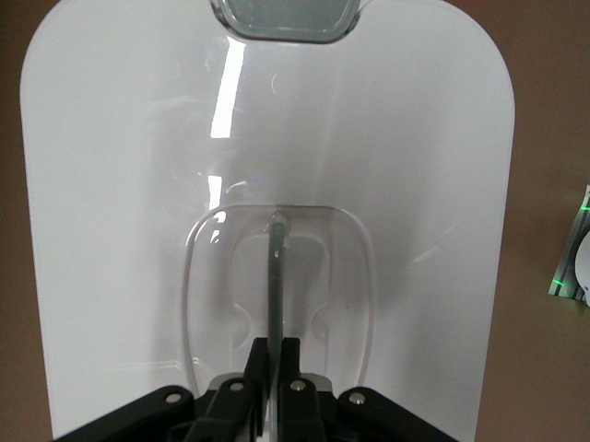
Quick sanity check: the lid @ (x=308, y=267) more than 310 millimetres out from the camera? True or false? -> false
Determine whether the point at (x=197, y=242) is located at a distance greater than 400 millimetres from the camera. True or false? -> false
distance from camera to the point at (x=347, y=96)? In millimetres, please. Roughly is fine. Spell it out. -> one hundred eighty-five millimetres
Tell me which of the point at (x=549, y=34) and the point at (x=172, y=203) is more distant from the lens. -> the point at (x=549, y=34)
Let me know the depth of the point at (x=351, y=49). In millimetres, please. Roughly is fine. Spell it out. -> one hundred eighty-two millimetres
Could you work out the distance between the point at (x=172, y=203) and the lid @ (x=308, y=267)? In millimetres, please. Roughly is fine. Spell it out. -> seventy-nine millimetres
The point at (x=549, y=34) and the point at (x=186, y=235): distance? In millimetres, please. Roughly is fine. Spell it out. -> five hundred fifty-six millimetres
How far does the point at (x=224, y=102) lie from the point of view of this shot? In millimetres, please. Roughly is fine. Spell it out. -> one hundred seventy-nine millimetres
